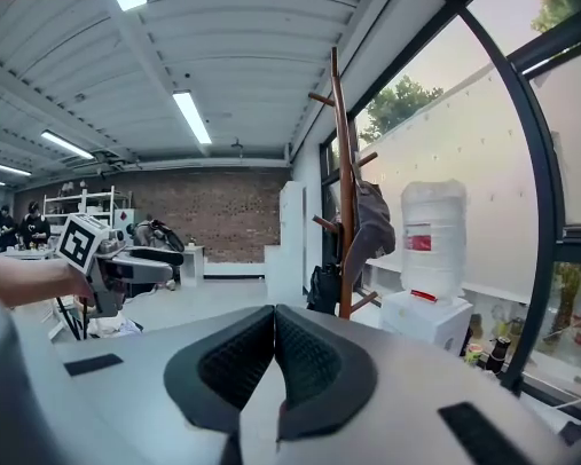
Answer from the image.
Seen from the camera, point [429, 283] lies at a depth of 1.8 ft.
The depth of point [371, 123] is 5.3 ft.
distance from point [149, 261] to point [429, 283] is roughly 2.7 ft
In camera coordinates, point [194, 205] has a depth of 11.6 ft.
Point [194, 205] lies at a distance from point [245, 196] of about 4.0 ft.
